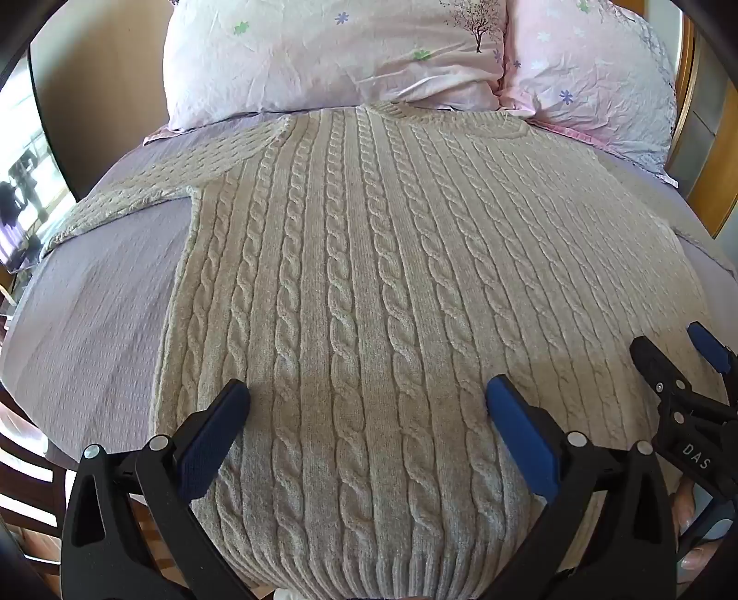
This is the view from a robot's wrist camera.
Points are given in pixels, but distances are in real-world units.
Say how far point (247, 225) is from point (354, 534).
approx. 17.8 cm
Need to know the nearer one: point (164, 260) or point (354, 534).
point (354, 534)
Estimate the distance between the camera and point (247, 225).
approx. 16.9 cm
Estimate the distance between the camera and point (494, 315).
approx. 13.0 cm
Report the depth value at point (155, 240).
approx. 17.7 cm
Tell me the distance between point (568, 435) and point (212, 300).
approx. 16.4 cm
